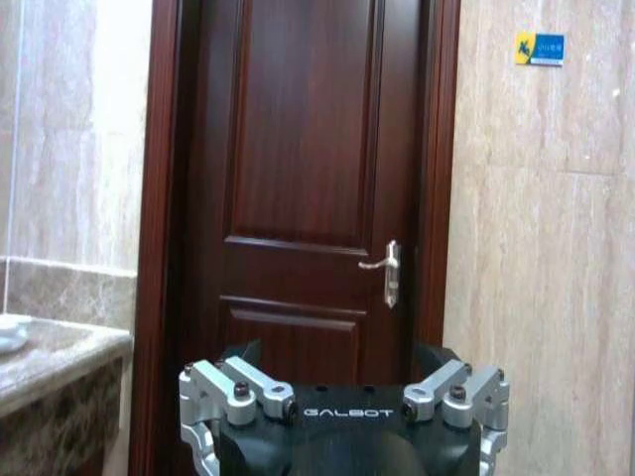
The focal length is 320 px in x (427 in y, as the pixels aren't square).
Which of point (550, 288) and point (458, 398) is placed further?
point (550, 288)

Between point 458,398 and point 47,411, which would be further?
point 47,411

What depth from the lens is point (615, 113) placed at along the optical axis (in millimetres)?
845

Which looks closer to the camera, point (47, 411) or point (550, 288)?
point (47, 411)

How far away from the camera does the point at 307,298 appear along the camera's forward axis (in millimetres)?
927

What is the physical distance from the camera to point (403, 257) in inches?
36.16

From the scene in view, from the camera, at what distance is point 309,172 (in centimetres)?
92.6

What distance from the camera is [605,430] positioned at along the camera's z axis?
0.845m

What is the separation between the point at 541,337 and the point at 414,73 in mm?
637

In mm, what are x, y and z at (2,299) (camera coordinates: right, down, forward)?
(-833, 112, 840)

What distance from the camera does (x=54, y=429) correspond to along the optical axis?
2.107 feet

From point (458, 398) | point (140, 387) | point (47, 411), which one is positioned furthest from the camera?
point (140, 387)

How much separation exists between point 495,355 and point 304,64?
31.26 inches

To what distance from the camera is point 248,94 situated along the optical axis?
3.055ft

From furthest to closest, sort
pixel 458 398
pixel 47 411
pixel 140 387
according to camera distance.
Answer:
pixel 140 387
pixel 47 411
pixel 458 398

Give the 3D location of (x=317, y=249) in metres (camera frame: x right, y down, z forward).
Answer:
(-0.009, 0.014, 0.926)

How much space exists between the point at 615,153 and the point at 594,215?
0.136 metres

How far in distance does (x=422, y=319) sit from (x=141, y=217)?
0.752 m

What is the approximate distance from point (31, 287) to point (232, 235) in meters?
0.525

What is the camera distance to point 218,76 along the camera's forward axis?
0.934m

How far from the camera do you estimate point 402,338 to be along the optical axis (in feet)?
3.002

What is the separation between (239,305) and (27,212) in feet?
1.934

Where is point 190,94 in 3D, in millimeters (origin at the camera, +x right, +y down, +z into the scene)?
(-370, -313, 903)
